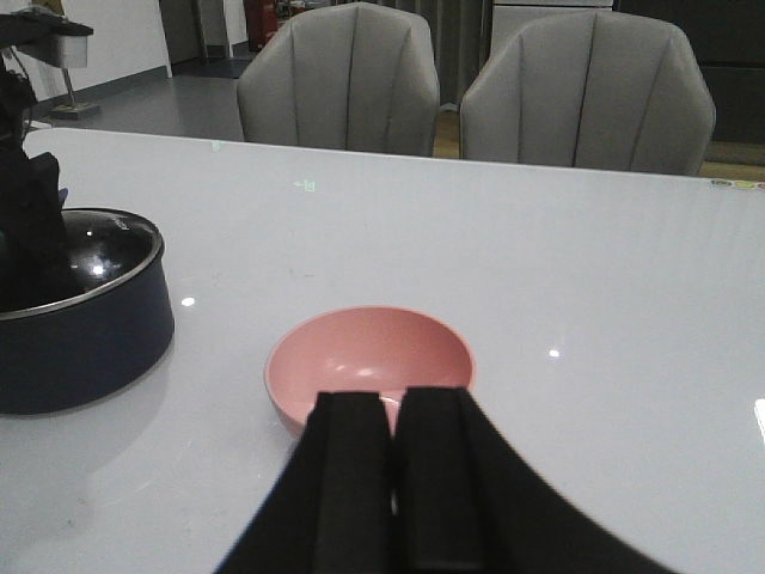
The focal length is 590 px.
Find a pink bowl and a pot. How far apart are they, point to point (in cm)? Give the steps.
Pink bowl: at (380, 349), depth ≈ 43.5 cm
Pot: at (73, 347), depth ≈ 40.6 cm
Difference across the image ≈ 21.0 cm
Depth difference = 43.5 - 40.6 = 2.9 cm
Straight-line distance = √(difference across the image² + depth difference²) = √(21.0² + 2.9²) = 21.2 cm
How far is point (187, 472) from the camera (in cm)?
37.9
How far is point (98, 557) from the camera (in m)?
0.328
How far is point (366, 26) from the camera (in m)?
1.381
